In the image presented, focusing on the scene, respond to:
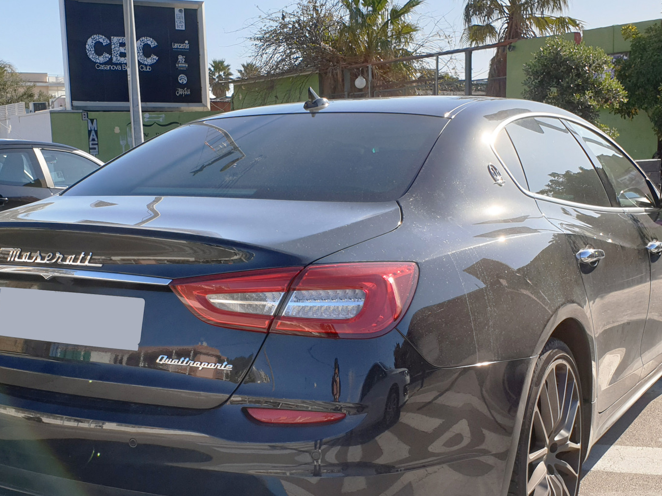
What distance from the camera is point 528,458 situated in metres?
2.66

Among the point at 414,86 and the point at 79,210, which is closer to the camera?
the point at 79,210

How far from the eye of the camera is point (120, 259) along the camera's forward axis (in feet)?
7.56

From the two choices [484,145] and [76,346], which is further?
[484,145]

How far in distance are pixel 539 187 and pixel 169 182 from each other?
1308mm

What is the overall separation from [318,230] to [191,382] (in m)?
0.51

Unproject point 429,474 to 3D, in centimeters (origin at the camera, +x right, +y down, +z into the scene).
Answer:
(25, 57, 227)

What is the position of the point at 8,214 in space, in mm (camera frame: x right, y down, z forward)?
(-1002, -106, 2783)

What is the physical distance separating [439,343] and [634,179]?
246cm

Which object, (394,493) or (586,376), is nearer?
(394,493)

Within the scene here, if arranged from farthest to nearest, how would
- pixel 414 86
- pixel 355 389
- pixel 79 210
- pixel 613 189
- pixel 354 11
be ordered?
pixel 354 11 > pixel 414 86 > pixel 613 189 > pixel 79 210 > pixel 355 389

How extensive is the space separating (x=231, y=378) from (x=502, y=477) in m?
0.86

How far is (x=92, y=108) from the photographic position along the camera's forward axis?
70.4 feet

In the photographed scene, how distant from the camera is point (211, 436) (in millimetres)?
2153

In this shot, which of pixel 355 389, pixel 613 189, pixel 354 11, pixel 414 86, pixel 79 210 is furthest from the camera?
pixel 354 11

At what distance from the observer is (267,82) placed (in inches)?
972

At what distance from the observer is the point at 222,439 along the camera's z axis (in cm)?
215

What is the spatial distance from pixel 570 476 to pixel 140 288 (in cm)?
166

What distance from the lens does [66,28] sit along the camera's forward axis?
20744mm

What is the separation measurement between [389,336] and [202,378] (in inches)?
18.5

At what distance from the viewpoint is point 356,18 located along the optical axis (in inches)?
957

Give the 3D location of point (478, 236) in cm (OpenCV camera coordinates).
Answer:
(43, -3, 264)

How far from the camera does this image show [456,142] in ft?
9.77
